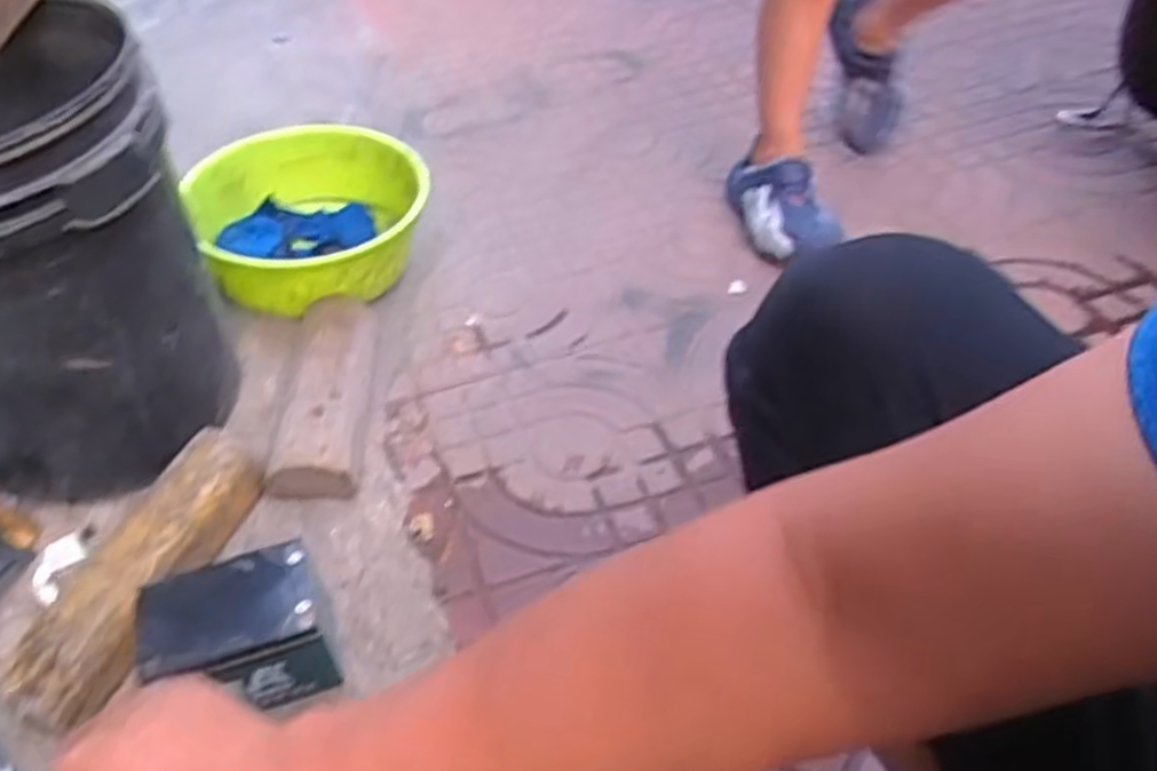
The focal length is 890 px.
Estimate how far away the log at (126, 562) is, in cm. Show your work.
Opposite edges: (248, 449), (19, 720)
True span: about 33.6 cm
Span in the image = sqrt((248 - 19)^2 + (720 - 449)^2) = 355 px
Depth = focal length * true span / span in the image = 890 * 33.6 / 355 = 84.2 cm
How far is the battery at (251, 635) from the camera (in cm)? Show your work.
Opposite edges: (135, 625), (334, 625)
True span: about 17.3 cm
Span in the image = 334 - 135 = 199 px
Depth = focal length * true span / span in the image = 890 * 17.3 / 199 = 77.4 cm
